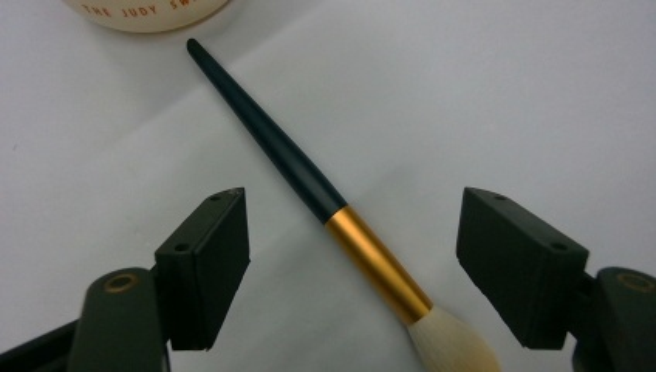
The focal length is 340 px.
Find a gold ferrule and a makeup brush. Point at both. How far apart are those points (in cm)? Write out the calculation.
Gold ferrule: pixel (409, 301), depth ~ 11.7 cm
Makeup brush: pixel (454, 351), depth ~ 11.2 cm
Offset across the image ~ 2.1 cm
Depth offset = 11.7 - 11.2 = 0.5 cm
Total distance = sqrt(offset across the image**2 + depth offset**2) = sqrt(2.1**2 + 0.5**2) = 2.2 cm
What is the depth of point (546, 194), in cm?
13.1
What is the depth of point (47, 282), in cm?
13.3
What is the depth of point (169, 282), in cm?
6.5
